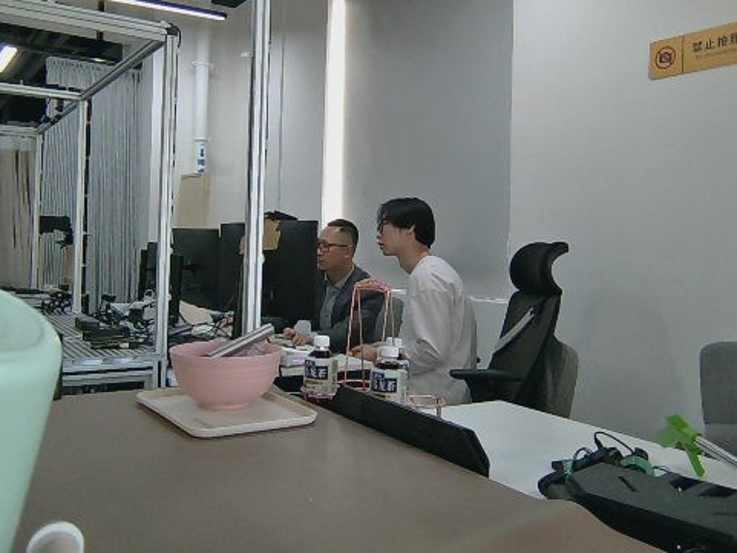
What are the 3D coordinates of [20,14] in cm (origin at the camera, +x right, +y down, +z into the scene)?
(-89.5, -67.4, 176.3)

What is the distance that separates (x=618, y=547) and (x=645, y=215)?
7.830 feet

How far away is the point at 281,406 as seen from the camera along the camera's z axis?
1.241 meters

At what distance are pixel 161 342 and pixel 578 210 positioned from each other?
76.60 inches

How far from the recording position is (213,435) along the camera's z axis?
104.6 centimetres

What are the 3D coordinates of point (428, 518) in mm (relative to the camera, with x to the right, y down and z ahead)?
(63, 256, 766)

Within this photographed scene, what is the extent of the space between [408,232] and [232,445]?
1.846 m

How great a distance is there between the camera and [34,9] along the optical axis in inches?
70.07

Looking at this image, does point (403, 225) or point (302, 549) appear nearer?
point (302, 549)

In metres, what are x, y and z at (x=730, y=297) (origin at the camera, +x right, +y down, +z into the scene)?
(1.298, 0.075, 2.599)

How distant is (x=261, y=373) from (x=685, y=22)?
235.4 cm

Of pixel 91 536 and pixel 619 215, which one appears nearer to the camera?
pixel 91 536

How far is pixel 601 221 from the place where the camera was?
303.8 cm

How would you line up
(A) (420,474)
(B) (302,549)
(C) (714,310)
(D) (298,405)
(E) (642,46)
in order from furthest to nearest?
1. (E) (642,46)
2. (C) (714,310)
3. (D) (298,405)
4. (A) (420,474)
5. (B) (302,549)

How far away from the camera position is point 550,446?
1432 mm

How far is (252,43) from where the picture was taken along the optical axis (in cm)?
143.9

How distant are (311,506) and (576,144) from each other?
268.1 centimetres

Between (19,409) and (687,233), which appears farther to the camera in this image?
(687,233)

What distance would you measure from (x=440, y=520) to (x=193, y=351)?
66.9cm

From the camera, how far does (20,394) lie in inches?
7.53

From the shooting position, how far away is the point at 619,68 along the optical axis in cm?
295.9

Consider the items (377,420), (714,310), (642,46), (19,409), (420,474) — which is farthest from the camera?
(642,46)

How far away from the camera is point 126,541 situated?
2.219 ft
